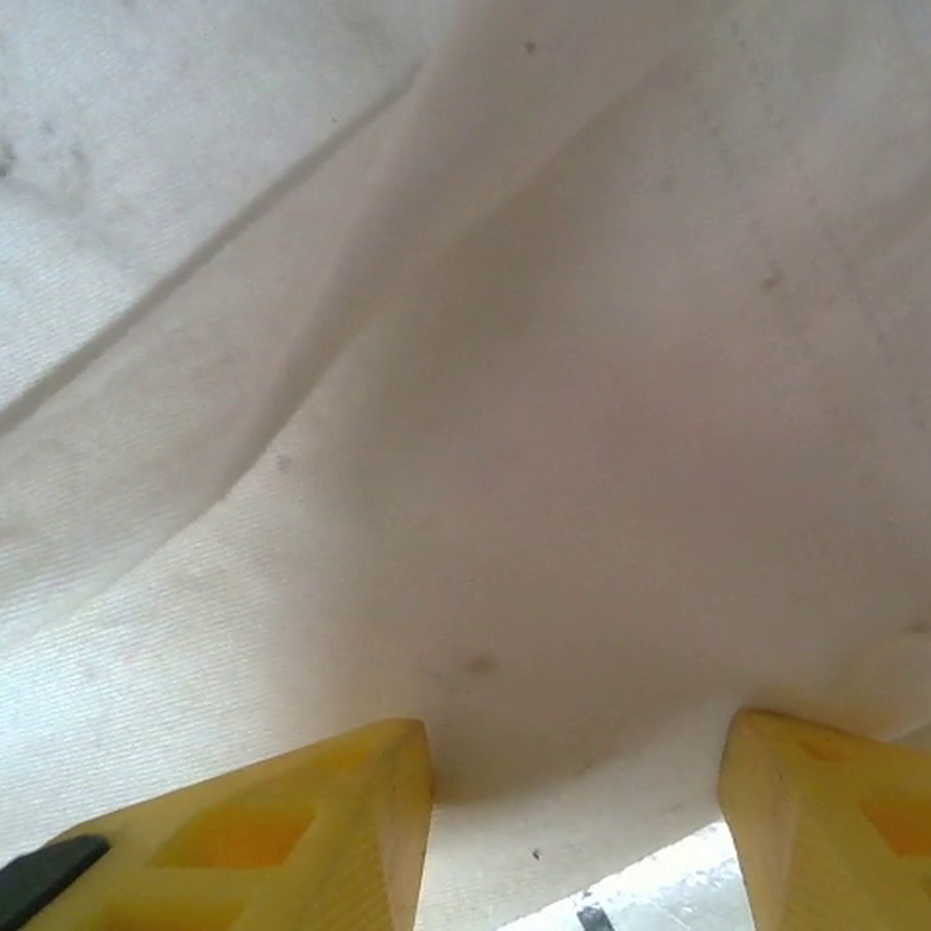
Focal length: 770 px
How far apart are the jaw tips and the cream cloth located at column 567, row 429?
40 millimeters.
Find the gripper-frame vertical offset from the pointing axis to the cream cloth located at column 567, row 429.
Up: 36 millimeters.
